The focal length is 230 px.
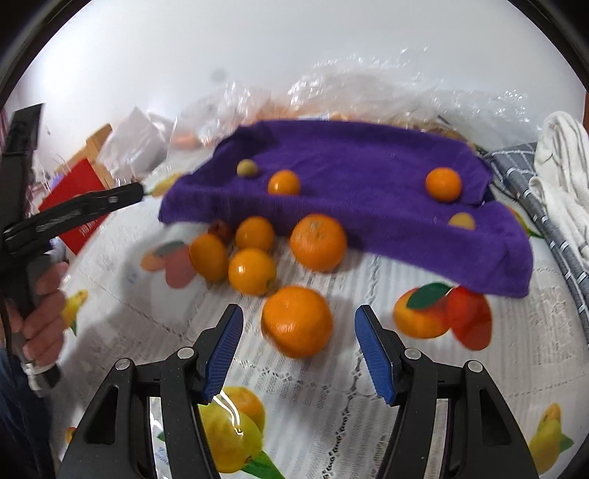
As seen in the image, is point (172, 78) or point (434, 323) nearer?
point (434, 323)

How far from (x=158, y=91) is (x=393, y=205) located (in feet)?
2.236

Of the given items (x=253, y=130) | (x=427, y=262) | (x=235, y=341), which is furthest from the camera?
(x=253, y=130)

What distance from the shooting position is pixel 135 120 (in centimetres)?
38.2

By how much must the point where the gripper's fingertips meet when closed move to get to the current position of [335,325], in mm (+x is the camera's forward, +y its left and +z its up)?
(12, -24, -12)

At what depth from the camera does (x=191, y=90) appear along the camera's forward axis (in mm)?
427

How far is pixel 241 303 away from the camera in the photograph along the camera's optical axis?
0.528ft

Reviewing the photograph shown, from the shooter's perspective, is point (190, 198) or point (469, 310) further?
point (190, 198)

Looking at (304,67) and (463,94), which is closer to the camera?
(463,94)

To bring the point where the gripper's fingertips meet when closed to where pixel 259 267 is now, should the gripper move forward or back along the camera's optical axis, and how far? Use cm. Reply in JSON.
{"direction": "forward", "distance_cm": 2.3}

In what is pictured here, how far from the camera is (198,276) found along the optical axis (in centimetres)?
18.3

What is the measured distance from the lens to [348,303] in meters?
0.151

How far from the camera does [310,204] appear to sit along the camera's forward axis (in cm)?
16.8

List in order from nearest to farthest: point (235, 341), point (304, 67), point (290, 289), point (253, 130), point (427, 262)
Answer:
1. point (235, 341)
2. point (290, 289)
3. point (427, 262)
4. point (253, 130)
5. point (304, 67)

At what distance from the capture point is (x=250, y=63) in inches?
13.74

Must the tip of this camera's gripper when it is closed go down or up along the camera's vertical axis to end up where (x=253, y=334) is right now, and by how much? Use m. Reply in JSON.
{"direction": "down", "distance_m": 0.020}

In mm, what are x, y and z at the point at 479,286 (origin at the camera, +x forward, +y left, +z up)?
(131, -138, -27)

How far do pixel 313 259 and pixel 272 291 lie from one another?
40mm

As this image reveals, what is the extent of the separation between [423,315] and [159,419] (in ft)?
0.638

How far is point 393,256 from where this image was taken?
16.6 centimetres

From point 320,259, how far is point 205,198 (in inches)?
5.22

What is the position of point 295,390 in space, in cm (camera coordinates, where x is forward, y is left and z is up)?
(11.6, 0.2, -8.2)

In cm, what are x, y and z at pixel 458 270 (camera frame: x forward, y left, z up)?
(14.0, -12.0, -1.5)

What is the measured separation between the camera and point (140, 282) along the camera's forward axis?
18.6 centimetres

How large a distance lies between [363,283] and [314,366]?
0.068 meters

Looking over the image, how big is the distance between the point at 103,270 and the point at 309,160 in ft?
0.994

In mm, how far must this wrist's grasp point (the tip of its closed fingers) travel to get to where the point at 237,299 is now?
58
